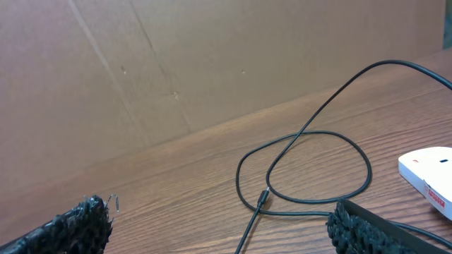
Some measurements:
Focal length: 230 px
Prompt: In which direction and by how much should the end effector translate sideways to align with the white adapter at <426, 163>? Use cm.
Response: right 23.7

Prompt: please estimate depth for the white adapter at <426, 163>
Use cm.
Response: 26.7

